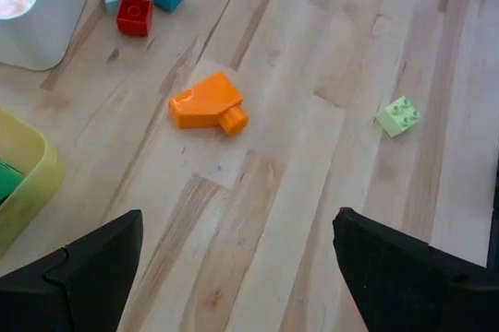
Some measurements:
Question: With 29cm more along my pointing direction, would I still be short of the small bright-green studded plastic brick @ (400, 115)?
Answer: No

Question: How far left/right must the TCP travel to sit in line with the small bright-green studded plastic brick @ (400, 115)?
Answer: 19.6cm right

